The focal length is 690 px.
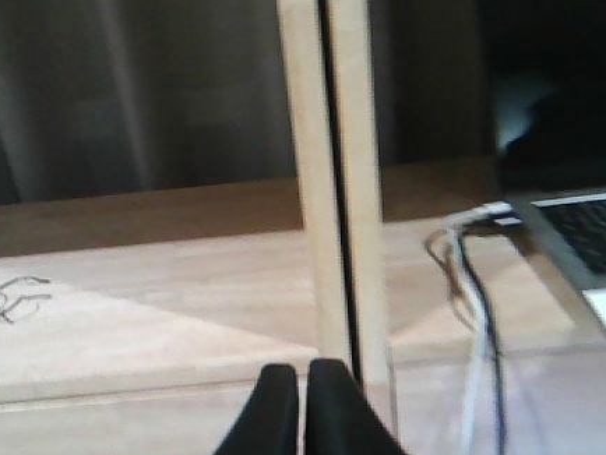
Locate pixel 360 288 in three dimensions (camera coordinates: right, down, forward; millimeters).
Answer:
(34, 36, 407)

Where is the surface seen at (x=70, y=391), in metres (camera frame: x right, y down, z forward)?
(-0.144, 0.102, 0.428)

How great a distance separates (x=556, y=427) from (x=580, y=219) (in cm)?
15.3

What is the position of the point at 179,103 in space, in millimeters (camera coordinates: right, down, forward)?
(-135, -135, 758)

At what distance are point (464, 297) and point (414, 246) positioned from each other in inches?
3.29

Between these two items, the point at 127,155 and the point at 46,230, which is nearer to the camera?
the point at 46,230

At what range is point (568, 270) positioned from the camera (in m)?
0.451

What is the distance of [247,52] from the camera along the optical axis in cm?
73.7

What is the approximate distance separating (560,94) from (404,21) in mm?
196

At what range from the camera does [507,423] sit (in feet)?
1.473

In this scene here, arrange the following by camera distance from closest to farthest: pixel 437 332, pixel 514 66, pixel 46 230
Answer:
pixel 437 332, pixel 514 66, pixel 46 230

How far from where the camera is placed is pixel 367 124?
368mm

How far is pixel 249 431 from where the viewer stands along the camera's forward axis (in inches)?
3.43

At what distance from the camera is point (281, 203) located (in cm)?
63.5

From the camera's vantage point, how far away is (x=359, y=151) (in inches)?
14.73

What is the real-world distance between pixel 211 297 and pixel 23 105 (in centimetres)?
38.5

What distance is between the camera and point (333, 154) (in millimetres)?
382

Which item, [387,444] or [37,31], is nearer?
[387,444]

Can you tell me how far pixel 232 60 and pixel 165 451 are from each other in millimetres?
436

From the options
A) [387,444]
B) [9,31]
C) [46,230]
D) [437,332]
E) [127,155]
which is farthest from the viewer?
[127,155]

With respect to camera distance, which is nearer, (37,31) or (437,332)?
(437,332)

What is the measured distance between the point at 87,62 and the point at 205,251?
304 millimetres

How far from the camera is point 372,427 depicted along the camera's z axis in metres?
0.087
